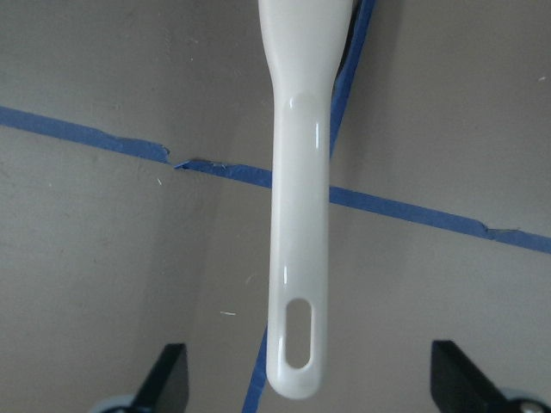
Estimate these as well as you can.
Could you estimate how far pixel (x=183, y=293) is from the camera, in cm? 25 cm
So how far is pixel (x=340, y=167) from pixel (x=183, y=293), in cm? 12 cm
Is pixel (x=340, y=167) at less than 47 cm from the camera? Yes
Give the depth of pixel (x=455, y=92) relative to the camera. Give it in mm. 218 mm
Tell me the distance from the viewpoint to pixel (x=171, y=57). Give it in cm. 21 cm
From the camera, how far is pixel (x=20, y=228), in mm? 232 mm
